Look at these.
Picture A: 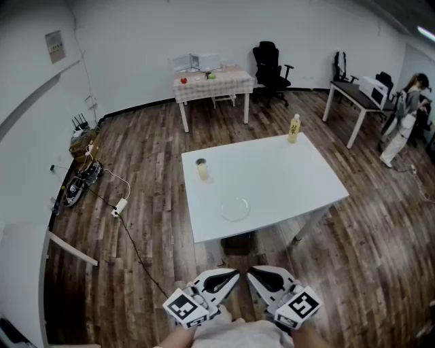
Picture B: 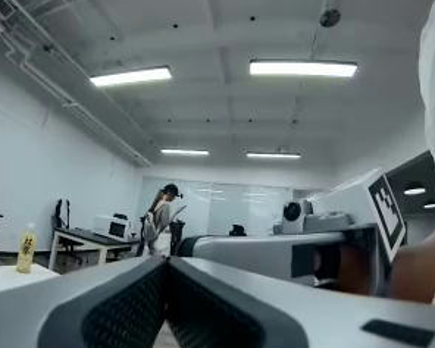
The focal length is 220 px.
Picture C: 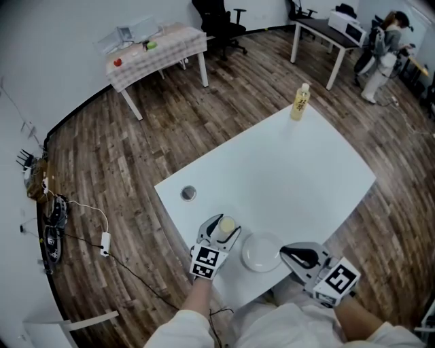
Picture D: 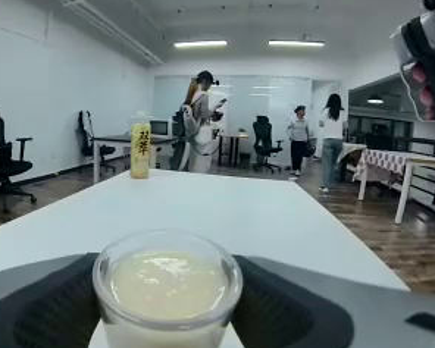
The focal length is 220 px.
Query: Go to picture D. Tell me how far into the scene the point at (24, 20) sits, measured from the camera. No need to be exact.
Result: 1.8 metres.
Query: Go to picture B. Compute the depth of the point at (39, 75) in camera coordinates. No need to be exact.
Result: 2.2 metres.
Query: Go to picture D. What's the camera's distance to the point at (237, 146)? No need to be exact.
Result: 5.7 metres.
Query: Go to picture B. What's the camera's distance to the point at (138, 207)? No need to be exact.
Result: 6.0 metres.
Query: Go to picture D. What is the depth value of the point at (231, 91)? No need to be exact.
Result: 5.6 metres.
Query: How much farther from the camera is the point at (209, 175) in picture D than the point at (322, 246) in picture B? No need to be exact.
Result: 0.7 metres.
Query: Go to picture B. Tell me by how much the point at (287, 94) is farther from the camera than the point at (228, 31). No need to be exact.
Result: 1.5 metres.
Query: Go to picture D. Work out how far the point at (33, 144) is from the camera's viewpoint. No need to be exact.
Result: 2.4 metres.
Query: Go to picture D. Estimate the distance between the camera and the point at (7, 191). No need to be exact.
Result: 1.7 metres.
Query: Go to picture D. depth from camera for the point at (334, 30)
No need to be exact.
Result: 5.1 metres.
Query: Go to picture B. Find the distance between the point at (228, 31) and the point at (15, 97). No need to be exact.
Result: 3.4 metres.
